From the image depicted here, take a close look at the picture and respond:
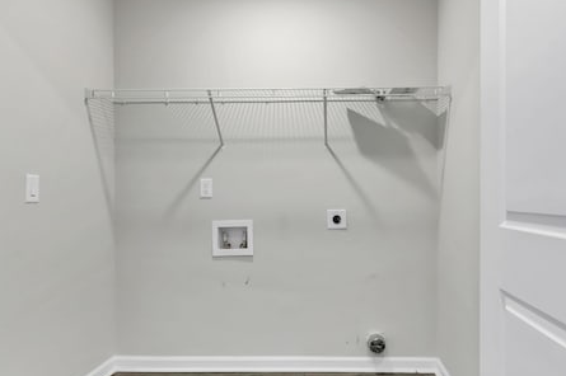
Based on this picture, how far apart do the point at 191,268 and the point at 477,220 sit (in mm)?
1695

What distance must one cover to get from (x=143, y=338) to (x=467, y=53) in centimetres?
243

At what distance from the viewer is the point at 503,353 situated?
3.04 feet

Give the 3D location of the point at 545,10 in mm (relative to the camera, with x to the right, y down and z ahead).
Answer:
(465, -314, 768)

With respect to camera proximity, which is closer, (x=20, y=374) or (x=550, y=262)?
(x=550, y=262)

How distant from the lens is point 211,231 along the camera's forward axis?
276 cm

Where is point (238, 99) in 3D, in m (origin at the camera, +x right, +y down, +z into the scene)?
(-0.26, -0.53, 2.73)

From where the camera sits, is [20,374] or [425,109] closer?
[20,374]

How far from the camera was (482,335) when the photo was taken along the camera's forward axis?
40.6 inches

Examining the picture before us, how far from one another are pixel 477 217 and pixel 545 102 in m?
1.24

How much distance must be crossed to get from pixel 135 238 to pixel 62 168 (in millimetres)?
679

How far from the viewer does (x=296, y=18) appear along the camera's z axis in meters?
2.73

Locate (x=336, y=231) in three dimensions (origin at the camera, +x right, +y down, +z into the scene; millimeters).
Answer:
(327, 267, 2692)

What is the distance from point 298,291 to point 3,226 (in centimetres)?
155

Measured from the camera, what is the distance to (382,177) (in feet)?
8.71

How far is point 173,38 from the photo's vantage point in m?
2.80

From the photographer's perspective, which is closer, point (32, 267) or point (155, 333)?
point (32, 267)

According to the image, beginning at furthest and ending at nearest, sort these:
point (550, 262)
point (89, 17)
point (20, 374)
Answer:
point (89, 17) → point (20, 374) → point (550, 262)

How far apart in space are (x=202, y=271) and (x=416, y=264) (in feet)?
4.27

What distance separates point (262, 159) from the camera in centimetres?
274

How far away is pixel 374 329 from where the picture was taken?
2.66 m

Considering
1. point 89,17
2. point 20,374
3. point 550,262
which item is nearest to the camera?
point 550,262

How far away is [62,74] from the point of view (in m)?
2.33
